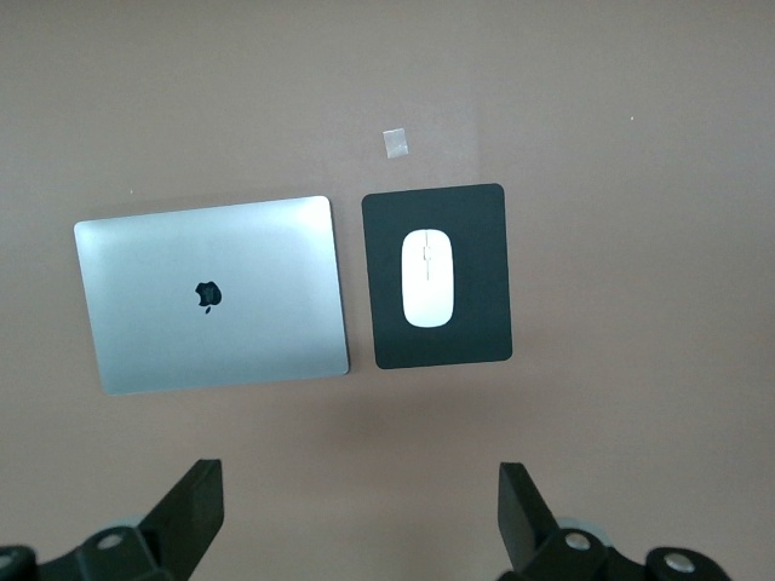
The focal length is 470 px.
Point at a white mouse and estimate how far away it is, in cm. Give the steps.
Pixel: (426, 251)
Edges: (428, 230), (428, 327)
Apparent span = 327 - 230 = 97 px
Physical span ~ 11.3 cm
Depth = focal length * physical span / apparent span = 470 * 11.3 / 97 = 54.8 cm
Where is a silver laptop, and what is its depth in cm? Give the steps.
Pixel: (222, 295)
Edges: (89, 311), (338, 284)
Apparent span = sqrt((338 - 89)**2 + (311 - 284)**2) = 250 px
Physical span ~ 30.4 cm
Depth = focal length * physical span / apparent span = 470 * 30.4 / 250 = 57.2 cm
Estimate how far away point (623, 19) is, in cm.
50.2
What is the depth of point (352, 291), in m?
0.554
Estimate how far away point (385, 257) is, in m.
0.546
